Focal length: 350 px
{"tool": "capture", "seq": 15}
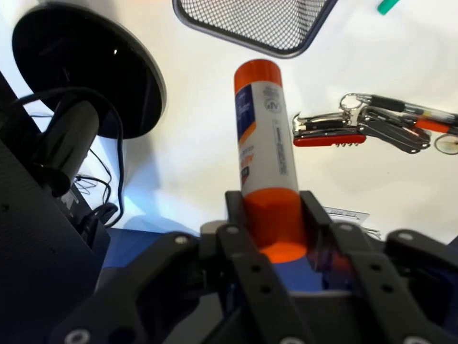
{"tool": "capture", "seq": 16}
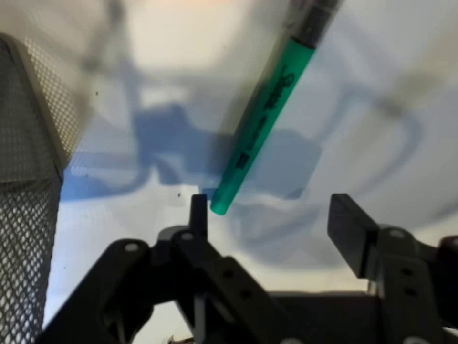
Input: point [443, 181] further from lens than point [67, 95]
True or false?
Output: True.
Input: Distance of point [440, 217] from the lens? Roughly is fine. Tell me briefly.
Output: About 22 centimetres from the camera.
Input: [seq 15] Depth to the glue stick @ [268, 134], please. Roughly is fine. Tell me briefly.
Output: Close to 17 centimetres.
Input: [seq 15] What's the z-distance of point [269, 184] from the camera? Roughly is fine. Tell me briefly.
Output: 15 centimetres from the camera.
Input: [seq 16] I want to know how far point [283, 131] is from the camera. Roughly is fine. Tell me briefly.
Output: Roughly 16 centimetres.
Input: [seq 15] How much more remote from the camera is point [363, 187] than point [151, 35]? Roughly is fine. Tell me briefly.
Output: Looks like 17 centimetres.
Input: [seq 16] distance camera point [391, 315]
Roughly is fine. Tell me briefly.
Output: Somewhere near 8 centimetres.
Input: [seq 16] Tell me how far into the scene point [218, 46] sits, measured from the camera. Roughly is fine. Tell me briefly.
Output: 13 centimetres.
